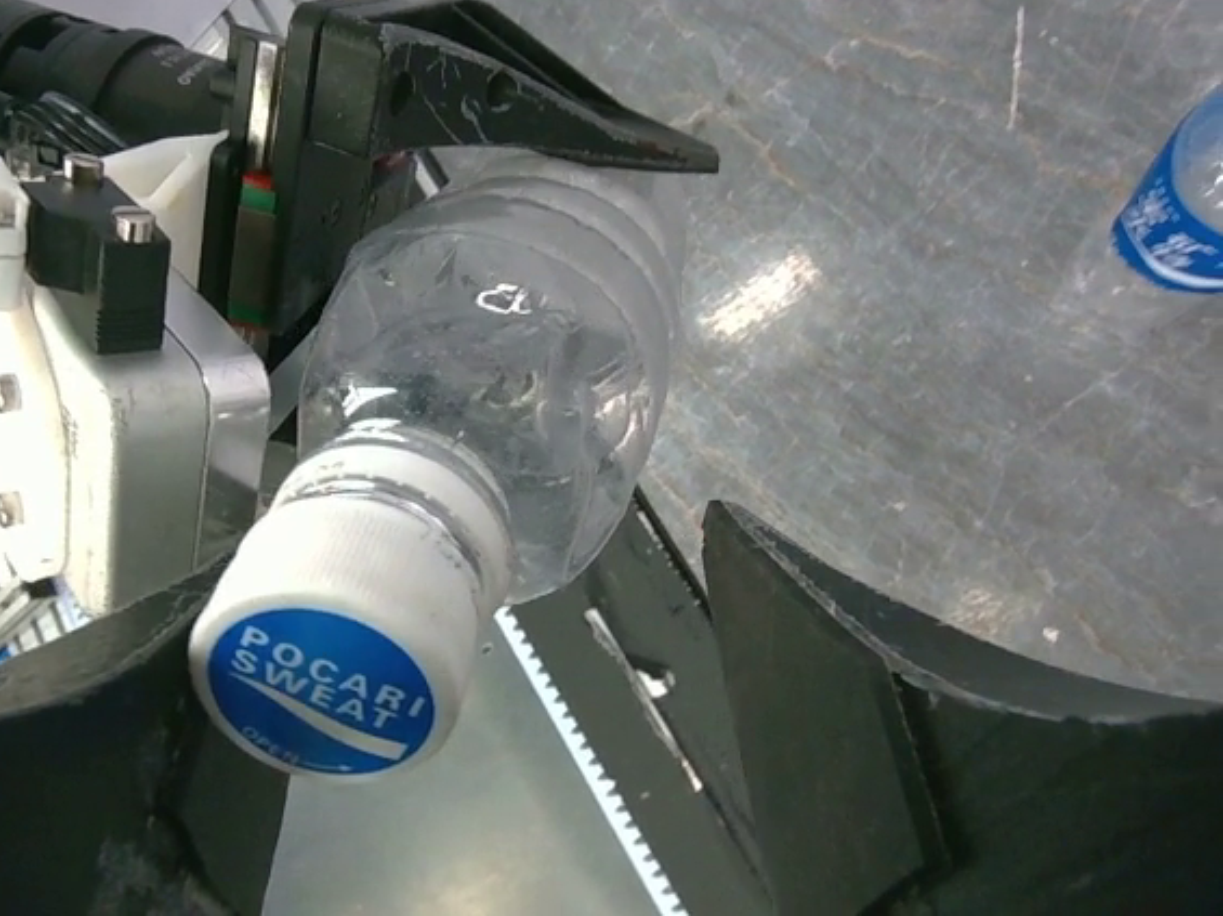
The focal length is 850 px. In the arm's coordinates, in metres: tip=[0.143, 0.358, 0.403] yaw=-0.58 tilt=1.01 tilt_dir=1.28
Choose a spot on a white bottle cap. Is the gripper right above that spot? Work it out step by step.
White bottle cap: pixel (349, 607)
Going straight down, the gripper lands at: (798, 479)
Error right in the image ≈ 0.014 m (measured in the arm's xy plane; from this camera angle, the point appears left of the landing spot)
Error up in the image ≈ -0.004 m
Image right, in the arm's axes = (cos(yaw), sin(yaw)) = (cos(-0.58), sin(-0.58)) = (0.836, -0.548)
Image up, in the arm's axes = (-sin(yaw), cos(yaw)) = (0.548, 0.836)
Move = error right · image right + error up · image up = 0.014 · (0.836, -0.548) + (-0.004) · (0.548, 0.836) = (0.010, -0.011) m
New position = tip + move = (0.143, 0.358) + (0.010, -0.011) = (0.153, 0.347) m
Distance to move = √(0.010² + (-0.011)²) = 0.015 m
Lined up (within 0.02 m)? 0.015 < 0.02, so yes
